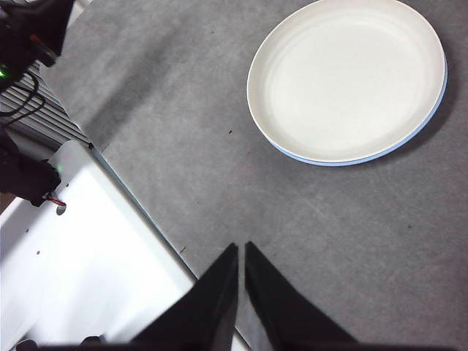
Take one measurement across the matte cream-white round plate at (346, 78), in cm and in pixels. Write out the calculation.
True size ≈ 20.6 cm
Edge pixels: (246, 83), (446, 83)
Apparent size = 446 - 246 = 200 px
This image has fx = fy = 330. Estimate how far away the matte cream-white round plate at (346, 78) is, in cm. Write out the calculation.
Depth = focal length · true size / apparent size = 330 · 20.6 / 200 = 34.0 cm
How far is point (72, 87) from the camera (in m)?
0.594
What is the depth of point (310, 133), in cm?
36.9
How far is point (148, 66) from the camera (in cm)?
53.3
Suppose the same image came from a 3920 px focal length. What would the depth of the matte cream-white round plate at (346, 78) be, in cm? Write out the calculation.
Depth = focal length · true size / apparent size = 3920 · 20.6 / 200 = 403.8 cm
